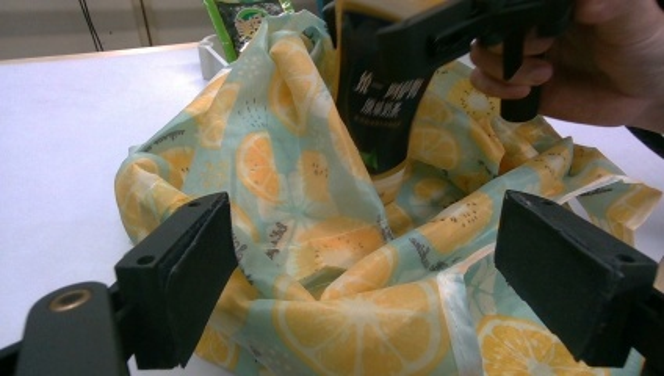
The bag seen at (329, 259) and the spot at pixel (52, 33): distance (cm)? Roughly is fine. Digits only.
151
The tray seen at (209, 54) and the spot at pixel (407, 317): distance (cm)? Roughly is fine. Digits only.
34
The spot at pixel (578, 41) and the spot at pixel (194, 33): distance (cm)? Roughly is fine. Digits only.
154
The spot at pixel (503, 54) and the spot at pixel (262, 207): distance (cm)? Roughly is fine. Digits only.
15
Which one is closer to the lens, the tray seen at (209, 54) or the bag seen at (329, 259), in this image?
bag
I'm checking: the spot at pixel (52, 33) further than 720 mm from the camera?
Yes
